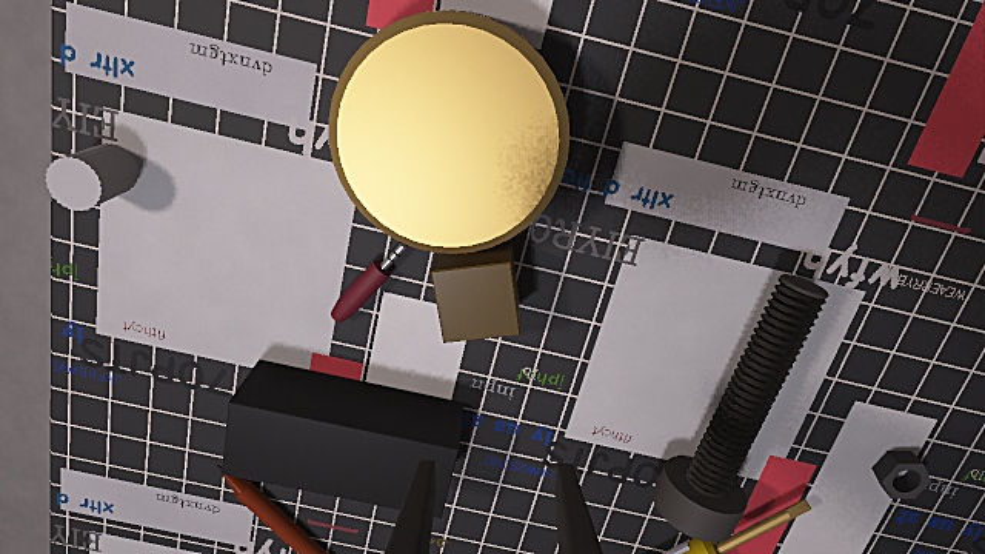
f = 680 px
Operator: Which of the two, the cap at (91, 176) or the bolt at (737, 419), is closer to the fingers of the gripper?
Robot: Nearer: the bolt
Operator: TCP to the can at (448, 131), side/vertical/depth components?
Robot: 1.8 cm left, 6.3 cm up and 10.2 cm forward.
Operator: What distance is the spot at pixel (753, 199) from the robot's fingertips?
Robot: That's about 17.1 cm.
Operator: The spot at pixel (428, 26): still ahead of the fingertips after they advance 5.4 cm in the direction they face?
Robot: yes
Operator: Side of the block at (339, 436) with respect to the end effector: left or right?
Robot: I'm going with left.
